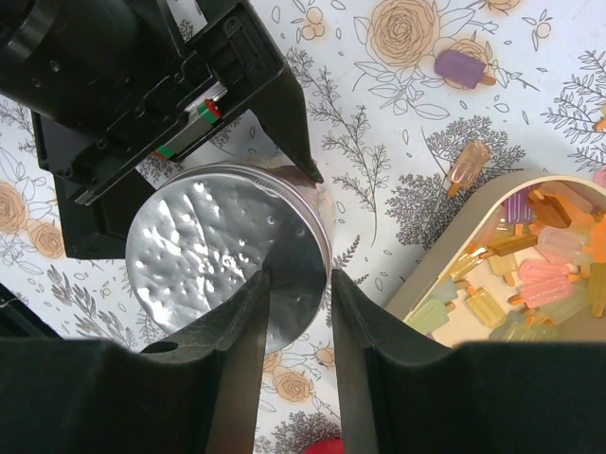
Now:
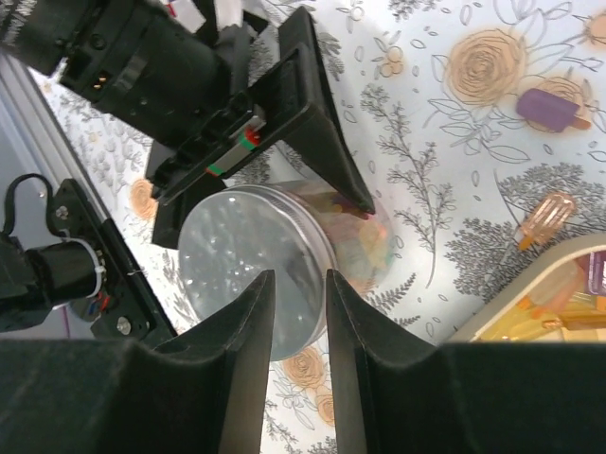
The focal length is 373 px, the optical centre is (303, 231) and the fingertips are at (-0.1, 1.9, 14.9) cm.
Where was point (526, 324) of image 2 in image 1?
[463, 260]
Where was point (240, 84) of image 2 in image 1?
[180, 45]
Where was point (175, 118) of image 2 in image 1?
[97, 90]
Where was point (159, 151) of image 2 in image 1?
[66, 137]
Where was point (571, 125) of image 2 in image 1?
[480, 82]
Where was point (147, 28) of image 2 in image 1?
out of view
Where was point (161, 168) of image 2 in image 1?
[81, 158]
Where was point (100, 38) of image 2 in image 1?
out of view
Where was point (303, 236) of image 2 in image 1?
[301, 216]
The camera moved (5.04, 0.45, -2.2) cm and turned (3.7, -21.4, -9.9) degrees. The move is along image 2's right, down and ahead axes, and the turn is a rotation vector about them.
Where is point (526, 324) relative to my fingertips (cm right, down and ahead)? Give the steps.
Match in image 1: (463, 260)
Lens distortion: small
Without the rotation = (463, 260) rotated by (-3.7, 21.4, 9.9) degrees = (660, 346)
Shift in x = 660 - 526 = 134 px
Pixels from centre = 660 - 303 = 357 px
Depth = (focal length * move right - pixels from centre * move ahead) / shift = (373 * 5.04 - 357 * (-2.2)) / 134 = (1879.92 - (-785.4)) / 134 = 2665.32 / 134 = 19.9 cm
Right of the camera ≈ 12.1 cm
Down from the camera ≈ 5.1 cm
From the fingertips = (right, down, depth) - fingertips = (12.1, 5.1, 19.9) - (-0.1, 1.9, 14.9) = (12.2, 3.2, 5.0) cm
Would closing now pinch that exact spot? no
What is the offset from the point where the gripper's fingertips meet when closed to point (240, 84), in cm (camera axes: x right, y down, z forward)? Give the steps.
Match in image 1: (180, 45)
Lens distortion: small
Without the rotation = (180, 45) rotated by (-3.7, 21.4, 9.9) degrees = (354, 75)
Shift in x = 354 - 240 = 114 px
Pixels from centre = 354 - 303 = 51 px
Depth = (focal length * move right - pixels from centre * move ahead) / shift = (373 * 5.04 - 51 * (-2.2)) / 114 = (1879.92 - (-112.2)) / 114 = 1992.12 / 114 = 17.5 cm
Right of the camera = (x - centre x) * depth / focal length = (240 - 303) * 17.5 / 373 = -3.0 cm
Down from the camera = (y - centre y) * depth / focal length = (84 - 231) * 17.5 / 373 = -6.9 cm
From the fingertips = (right, down, depth) - fingertips = (-3.0, -6.9, 17.5) - (-0.1, 1.9, 14.9) = (-2.9, -8.8, 2.6) cm
Would closing now pinch that exact spot? no
